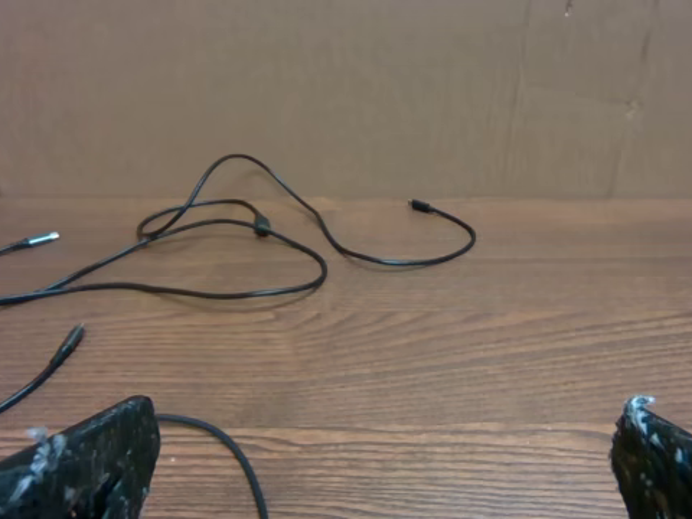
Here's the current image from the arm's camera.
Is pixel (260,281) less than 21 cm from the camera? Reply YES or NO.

NO

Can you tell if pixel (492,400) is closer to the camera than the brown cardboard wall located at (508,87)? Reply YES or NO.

YES

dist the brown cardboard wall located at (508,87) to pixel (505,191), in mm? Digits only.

132

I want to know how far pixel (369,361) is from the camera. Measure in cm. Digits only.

35.1

